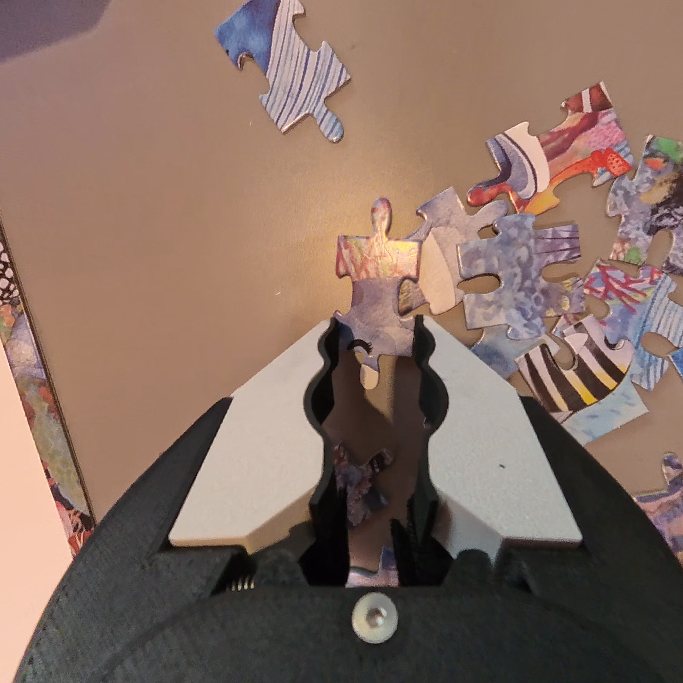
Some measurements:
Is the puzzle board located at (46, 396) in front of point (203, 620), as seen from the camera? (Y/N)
N.

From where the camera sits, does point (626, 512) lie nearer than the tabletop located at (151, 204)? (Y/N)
Y.

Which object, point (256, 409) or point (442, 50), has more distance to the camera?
Between point (442, 50) and point (256, 409), the one that lies farther from the camera is point (442, 50).

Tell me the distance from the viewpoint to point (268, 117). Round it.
From the viewpoint of this photo, point (268, 117) is 16 cm away.

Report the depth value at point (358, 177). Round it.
The distance between the lens and point (358, 177) is 15 cm.

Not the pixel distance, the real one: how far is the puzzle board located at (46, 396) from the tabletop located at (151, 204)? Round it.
A string stretched from the puzzle board located at (46, 396) to the tabletop located at (151, 204) would measure 10 cm.

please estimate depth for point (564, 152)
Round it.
The scene depth at point (564, 152) is 14 cm.

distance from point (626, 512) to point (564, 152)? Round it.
A string stretched from point (626, 512) to point (564, 152) would measure 13 cm.

